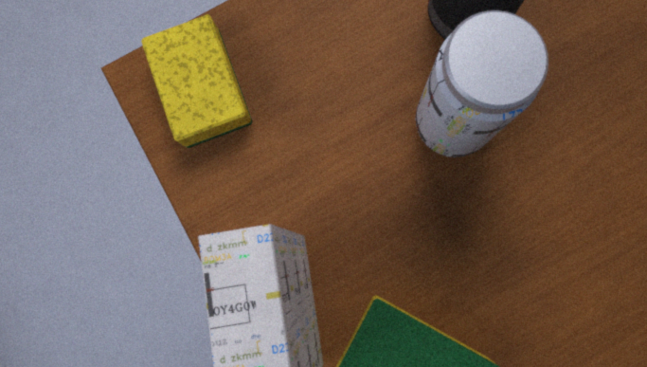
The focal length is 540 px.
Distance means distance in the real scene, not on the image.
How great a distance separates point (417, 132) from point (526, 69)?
0.504 ft

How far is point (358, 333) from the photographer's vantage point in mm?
395

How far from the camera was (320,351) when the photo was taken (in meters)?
0.422

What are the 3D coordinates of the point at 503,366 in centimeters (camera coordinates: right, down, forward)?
(14.1, 14.3, 42.0)

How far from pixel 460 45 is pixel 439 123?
0.075m

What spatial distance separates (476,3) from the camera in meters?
0.373

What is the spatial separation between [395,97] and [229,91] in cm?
13.7

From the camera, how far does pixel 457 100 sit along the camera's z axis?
12.52 inches

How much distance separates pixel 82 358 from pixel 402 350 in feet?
3.416

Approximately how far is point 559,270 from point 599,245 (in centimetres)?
3.9

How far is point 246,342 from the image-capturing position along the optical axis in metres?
0.265

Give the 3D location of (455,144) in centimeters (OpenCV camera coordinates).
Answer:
(9.7, -2.9, 39.3)

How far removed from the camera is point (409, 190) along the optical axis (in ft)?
1.452

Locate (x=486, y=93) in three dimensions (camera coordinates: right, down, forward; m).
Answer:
(0.092, -0.051, 0.301)

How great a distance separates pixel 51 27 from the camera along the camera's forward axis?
1.325 meters

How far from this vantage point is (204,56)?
0.435m

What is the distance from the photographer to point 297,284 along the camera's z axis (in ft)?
1.136
